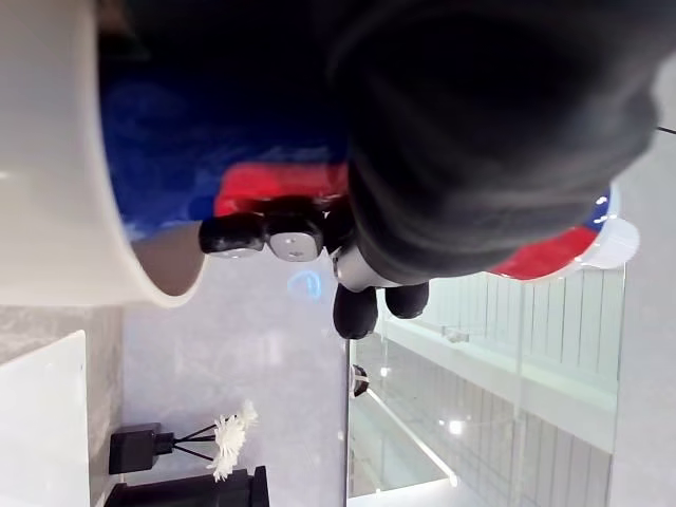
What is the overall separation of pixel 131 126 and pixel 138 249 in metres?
0.030

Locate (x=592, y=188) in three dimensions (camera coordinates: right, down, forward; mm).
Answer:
(47, -14, 62)

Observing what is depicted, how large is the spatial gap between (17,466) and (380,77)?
0.365m

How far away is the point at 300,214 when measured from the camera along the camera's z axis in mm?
93

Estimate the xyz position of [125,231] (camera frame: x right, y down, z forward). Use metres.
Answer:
(-0.049, -0.007, 0.071)

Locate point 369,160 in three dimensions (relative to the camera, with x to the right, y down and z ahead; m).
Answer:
(0.004, -0.019, 0.061)

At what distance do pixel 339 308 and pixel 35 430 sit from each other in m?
0.285

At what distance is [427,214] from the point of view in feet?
0.201

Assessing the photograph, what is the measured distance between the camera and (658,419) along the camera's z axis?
641 mm

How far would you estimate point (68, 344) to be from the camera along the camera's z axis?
241 mm

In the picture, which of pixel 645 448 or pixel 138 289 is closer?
pixel 138 289

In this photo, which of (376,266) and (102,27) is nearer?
(102,27)

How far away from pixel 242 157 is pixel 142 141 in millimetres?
20

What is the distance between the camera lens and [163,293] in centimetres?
7.8

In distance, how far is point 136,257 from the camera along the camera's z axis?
7.3 centimetres

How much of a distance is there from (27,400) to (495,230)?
34.0 centimetres

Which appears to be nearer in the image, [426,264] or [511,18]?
[511,18]

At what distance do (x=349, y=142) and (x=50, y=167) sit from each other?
1.95 inches

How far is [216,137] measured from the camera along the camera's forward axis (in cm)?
6.9

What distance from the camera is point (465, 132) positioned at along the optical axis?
49mm

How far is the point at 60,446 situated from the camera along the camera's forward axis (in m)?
0.252

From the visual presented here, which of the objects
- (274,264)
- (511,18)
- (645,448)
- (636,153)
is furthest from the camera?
(645,448)

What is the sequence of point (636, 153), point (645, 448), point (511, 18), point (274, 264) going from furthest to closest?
point (645, 448)
point (274, 264)
point (636, 153)
point (511, 18)
